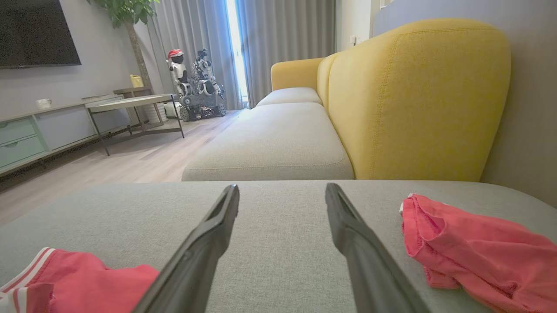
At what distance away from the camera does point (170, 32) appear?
3343 mm

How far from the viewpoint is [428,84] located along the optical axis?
1.505ft

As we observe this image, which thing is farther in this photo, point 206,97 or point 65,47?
point 206,97

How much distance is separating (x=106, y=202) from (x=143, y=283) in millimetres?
344

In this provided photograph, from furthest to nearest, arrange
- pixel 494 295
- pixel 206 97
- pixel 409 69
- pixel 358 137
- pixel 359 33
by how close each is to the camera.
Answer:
pixel 206 97
pixel 359 33
pixel 358 137
pixel 409 69
pixel 494 295

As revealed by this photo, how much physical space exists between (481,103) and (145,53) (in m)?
4.03

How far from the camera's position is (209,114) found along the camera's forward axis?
3349mm

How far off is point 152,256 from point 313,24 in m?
3.83

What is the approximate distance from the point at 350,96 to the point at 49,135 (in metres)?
2.57

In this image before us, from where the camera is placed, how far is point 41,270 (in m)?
0.24

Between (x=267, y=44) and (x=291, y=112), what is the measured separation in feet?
9.02

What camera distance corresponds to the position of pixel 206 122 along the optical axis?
3024 millimetres

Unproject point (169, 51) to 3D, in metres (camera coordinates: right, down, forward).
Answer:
(-1.788, -1.999, 3.449)

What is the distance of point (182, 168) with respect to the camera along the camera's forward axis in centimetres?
160.2

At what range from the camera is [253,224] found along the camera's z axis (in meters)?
0.33

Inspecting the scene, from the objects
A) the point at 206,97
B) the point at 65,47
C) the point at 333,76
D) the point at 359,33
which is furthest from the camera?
the point at 206,97

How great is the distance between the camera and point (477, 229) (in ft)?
0.64

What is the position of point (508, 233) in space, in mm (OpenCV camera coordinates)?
(211, 55, 187)

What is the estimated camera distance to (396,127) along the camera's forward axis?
1.673ft

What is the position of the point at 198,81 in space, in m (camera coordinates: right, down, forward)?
(-1.271, -1.453, 3.356)

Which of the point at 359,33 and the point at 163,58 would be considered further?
the point at 163,58

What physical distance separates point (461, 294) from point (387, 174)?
395 mm

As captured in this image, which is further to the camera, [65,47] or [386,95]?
[65,47]
